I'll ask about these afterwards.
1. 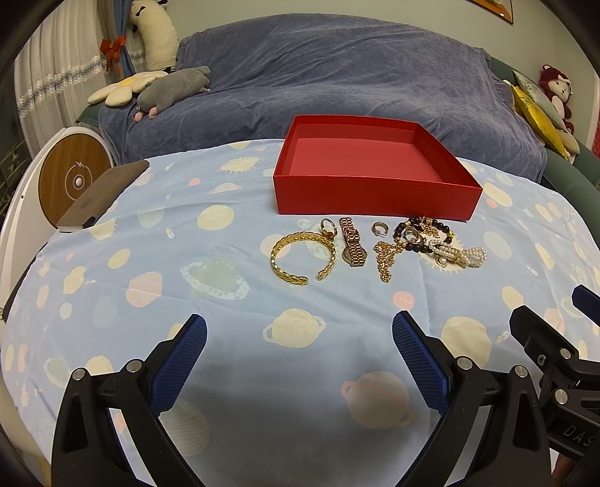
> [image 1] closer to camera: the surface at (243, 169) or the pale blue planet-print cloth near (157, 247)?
The pale blue planet-print cloth near (157, 247)
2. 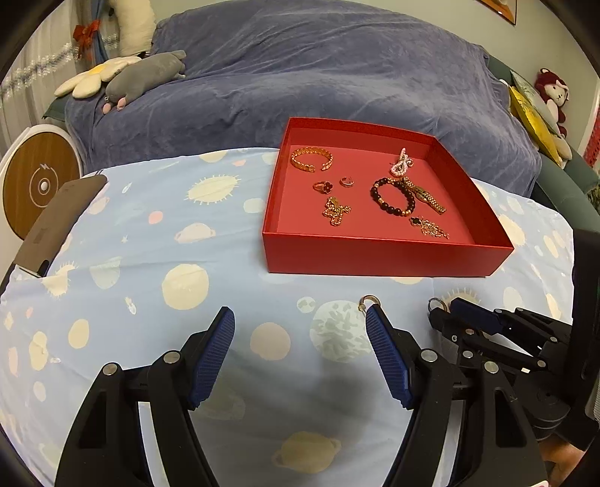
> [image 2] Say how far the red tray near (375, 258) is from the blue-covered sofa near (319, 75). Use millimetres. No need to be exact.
Approximately 860 mm
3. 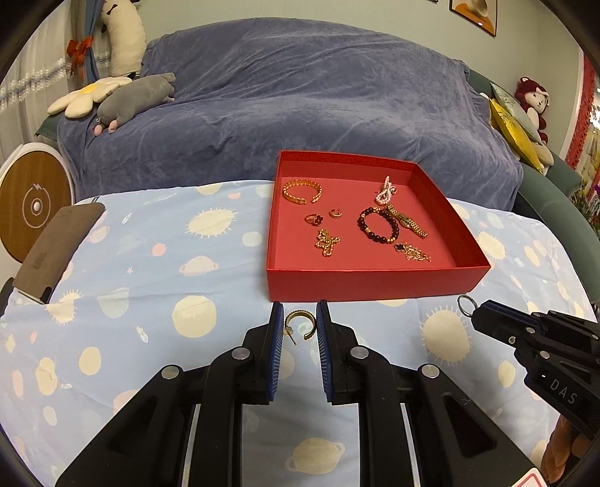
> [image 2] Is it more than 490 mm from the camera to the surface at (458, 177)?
Nope
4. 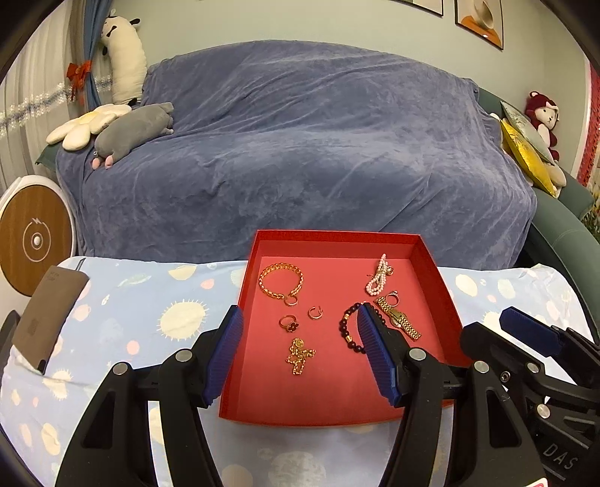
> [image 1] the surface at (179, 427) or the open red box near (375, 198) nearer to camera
The surface at (179, 427)
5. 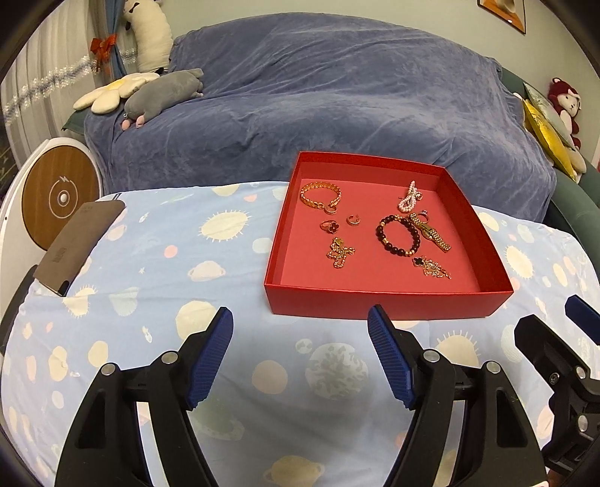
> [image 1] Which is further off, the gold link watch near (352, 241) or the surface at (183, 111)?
The surface at (183, 111)
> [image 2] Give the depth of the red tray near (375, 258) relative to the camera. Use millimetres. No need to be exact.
Approximately 176 mm
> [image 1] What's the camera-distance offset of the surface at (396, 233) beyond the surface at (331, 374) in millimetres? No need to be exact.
Approximately 84 mm
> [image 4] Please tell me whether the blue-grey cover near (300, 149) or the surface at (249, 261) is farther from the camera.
The blue-grey cover near (300, 149)
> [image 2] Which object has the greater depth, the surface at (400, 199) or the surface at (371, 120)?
The surface at (371, 120)
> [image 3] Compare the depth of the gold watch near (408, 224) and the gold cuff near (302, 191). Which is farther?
The gold cuff
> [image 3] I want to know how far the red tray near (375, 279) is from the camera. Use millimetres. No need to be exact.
Approximately 195 mm
